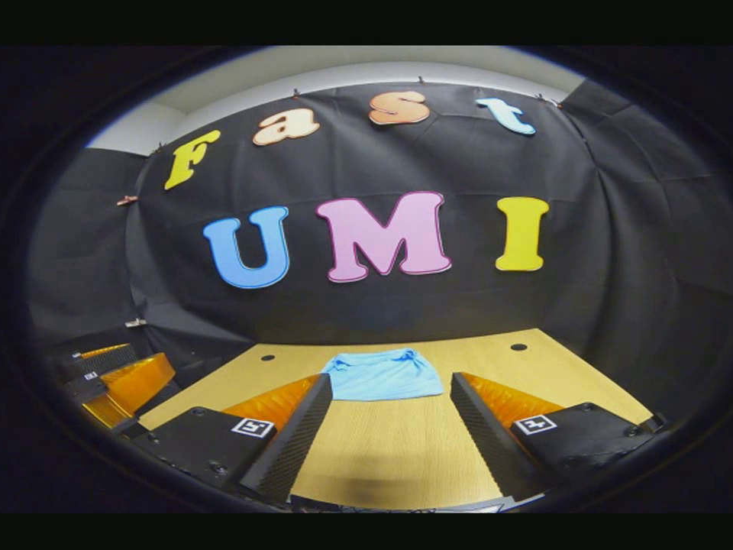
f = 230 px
The point at (x=567, y=237): how much farther than the point at (x=405, y=451)?
[A] 14.7 cm [B] 25.0 cm
B
The point at (x=512, y=311): how much farther than the point at (x=297, y=413)?
[A] 109.2 cm [B] 61.8 cm
B
The point at (x=566, y=322): how much farther than the point at (x=553, y=373)?
[A] 47.4 cm [B] 23.1 cm
B
